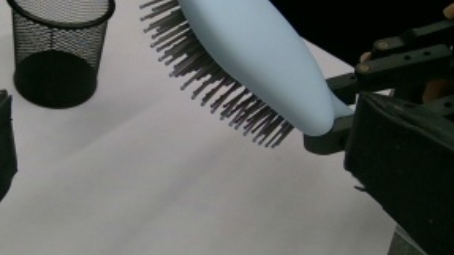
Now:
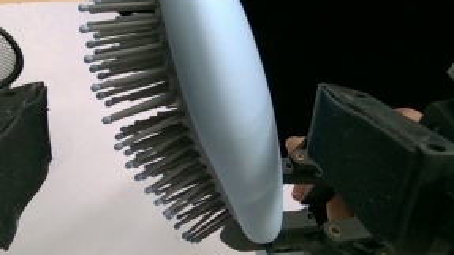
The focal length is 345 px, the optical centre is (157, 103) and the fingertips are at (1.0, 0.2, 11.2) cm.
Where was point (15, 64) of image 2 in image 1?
[108, 5]
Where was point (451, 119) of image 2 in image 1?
out of view
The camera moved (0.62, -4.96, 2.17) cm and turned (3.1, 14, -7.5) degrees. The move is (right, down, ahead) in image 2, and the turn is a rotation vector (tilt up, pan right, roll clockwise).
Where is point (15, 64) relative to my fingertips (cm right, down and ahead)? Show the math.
Match in image 1: (108, 5)
Lens distortion: small
With the camera's turn undone = (108, 5) rotated by (-3.1, -14, 7.5) degrees = (32, 8)
Shift in y = 8 - 64 = -56 px
Pixels from centre = 8 - 103 = -95 px
Depth = (focal length * move down - pixels from centre * move ahead) / shift = (345 * (-4.96) - (-95) * 2.17) / (-56) = (-1711.2 - (-206.15)) / (-56) = -1505.05 / (-56) = 26.9 cm
Right of the camera: about -11.2 cm
Down from the camera: about -3.1 cm
Offset = (right, down, depth) - fingertips = (-11.2, -3.1, 26.9) - (1.0, 0.2, 11.2) = (-12.2, -3.3, 15.7) cm
Would closing now pinch that exact spot? no
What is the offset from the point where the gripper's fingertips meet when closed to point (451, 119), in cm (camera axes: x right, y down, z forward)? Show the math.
Match in image 1: out of view, so can't triangulate
Depth by eye: about 15.6 cm
Right of the camera: about 13.5 cm
Down from the camera: about 0.7 cm
Offset = (right, down, depth) - fingertips = (13.5, 0.7, 15.6) - (1.0, 0.2, 11.2) = (12.5, 0.5, 4.4) cm
Would closing now pinch that exact spot? no
